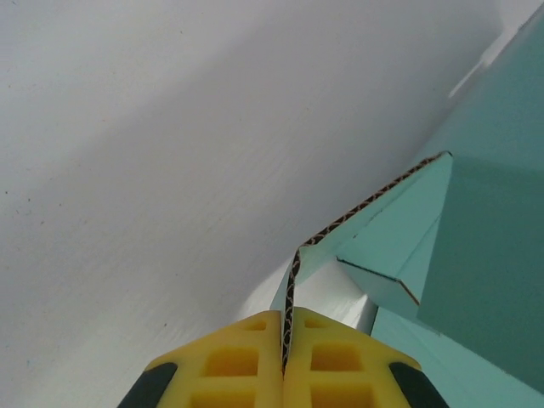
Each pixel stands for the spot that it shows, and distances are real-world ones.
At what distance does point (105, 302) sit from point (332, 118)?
0.155m

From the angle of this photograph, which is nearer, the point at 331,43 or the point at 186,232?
the point at 186,232

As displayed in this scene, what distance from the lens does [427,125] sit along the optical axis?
0.219 meters

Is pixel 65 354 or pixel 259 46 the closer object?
pixel 65 354

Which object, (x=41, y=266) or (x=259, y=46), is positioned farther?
(x=259, y=46)

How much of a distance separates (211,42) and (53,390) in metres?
0.184

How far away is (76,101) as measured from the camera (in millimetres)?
159

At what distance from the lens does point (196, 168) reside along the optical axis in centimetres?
17.1

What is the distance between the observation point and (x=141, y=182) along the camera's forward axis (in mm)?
163

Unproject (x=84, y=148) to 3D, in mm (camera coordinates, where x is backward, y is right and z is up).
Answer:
(-157, -88, 26)

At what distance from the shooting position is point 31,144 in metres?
0.151

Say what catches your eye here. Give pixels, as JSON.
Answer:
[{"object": "paper box", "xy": [476, 256]}]

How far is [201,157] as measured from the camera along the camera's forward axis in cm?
17.3

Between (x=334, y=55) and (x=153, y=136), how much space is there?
0.121 m

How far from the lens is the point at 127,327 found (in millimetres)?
152

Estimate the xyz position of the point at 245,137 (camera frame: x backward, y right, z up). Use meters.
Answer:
(-0.181, -0.013, 0.036)

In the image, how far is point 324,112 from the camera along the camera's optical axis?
0.198 metres

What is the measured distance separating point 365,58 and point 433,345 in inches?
7.03
